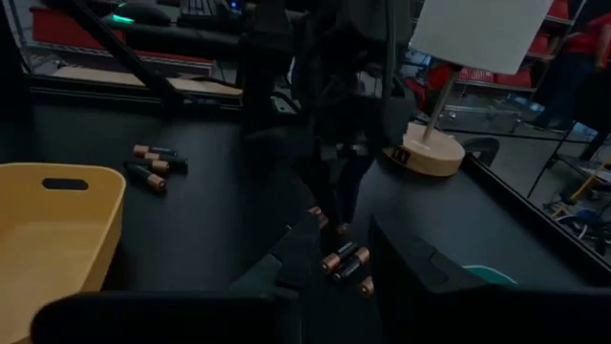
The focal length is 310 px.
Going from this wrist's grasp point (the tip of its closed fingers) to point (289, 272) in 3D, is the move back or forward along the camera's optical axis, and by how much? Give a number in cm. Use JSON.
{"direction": "back", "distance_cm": 4.4}

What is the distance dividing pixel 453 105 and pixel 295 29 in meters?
3.473

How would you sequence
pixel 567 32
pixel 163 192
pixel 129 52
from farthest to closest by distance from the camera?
1. pixel 567 32
2. pixel 129 52
3. pixel 163 192

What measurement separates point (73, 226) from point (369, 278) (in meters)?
0.272

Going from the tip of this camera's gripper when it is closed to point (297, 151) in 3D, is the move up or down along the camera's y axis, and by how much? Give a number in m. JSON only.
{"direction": "up", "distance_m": 0.037}

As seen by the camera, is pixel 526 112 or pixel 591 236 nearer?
pixel 591 236

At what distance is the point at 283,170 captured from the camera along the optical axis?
0.426 m

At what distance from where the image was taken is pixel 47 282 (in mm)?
228

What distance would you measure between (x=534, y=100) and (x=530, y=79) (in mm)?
233

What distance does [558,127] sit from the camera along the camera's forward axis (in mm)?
3266

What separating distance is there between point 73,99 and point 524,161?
3260 millimetres

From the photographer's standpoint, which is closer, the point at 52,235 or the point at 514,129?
the point at 52,235

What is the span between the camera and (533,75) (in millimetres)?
3207

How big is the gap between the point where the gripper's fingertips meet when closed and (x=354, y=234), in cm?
24.6

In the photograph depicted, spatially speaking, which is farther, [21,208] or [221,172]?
[221,172]

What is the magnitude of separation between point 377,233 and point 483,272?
0.708ft

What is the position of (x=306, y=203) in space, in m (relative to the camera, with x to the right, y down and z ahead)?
(-0.001, 0.036, 0.378)

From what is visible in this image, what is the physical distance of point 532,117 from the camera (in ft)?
11.167

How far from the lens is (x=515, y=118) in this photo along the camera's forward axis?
342.7cm

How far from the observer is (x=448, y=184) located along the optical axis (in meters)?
0.485

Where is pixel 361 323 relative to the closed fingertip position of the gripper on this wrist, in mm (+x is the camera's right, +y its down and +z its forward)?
(34, 106, 149)

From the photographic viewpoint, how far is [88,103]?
0.471 m

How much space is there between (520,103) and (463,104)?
2.245 ft

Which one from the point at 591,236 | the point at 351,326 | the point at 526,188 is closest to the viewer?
the point at 351,326

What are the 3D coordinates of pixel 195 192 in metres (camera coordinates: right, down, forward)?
(-0.128, 0.022, 0.353)

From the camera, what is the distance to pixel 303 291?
63 millimetres

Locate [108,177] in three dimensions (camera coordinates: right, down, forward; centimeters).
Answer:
(-17.4, 0.3, 27.0)
